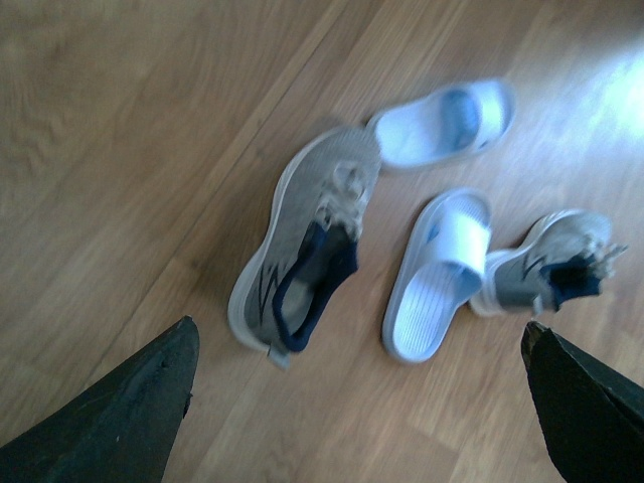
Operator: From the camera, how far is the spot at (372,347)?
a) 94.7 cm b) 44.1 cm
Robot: b)
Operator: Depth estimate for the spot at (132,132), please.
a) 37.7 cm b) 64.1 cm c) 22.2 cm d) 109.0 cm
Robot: a)
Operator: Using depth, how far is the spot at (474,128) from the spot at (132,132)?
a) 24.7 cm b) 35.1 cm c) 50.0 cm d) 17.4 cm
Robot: b)
